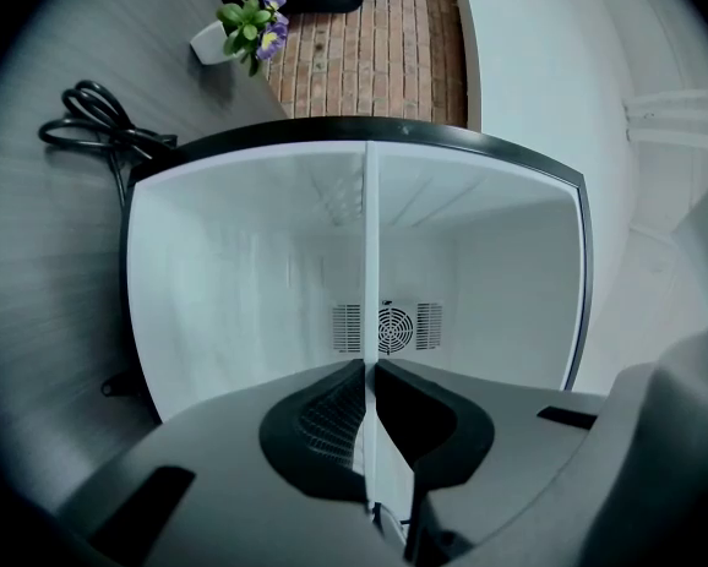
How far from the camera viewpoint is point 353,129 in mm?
91

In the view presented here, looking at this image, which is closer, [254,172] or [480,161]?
[480,161]

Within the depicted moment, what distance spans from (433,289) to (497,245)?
132 millimetres

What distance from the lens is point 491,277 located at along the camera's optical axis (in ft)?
0.705

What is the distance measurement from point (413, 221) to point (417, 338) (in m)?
0.202

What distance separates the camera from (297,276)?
1.009ft

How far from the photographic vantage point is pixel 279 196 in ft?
0.490

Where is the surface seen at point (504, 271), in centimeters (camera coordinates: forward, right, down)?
(19.1, 18.8, -1.3)

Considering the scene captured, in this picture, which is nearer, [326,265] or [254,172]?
[254,172]

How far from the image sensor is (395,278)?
0.304m

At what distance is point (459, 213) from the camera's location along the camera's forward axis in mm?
184

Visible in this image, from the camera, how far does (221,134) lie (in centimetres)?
9.2

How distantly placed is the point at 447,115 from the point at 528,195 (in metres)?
0.699

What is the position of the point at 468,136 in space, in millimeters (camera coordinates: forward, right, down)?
(88, 76, -98)

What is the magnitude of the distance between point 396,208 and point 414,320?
0.200 meters

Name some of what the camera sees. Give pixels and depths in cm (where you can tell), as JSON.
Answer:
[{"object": "shelf", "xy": [370, 265], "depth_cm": 9.9}, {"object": "black cable", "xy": [94, 124]}]

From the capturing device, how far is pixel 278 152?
94mm

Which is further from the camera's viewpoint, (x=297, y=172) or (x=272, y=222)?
(x=272, y=222)
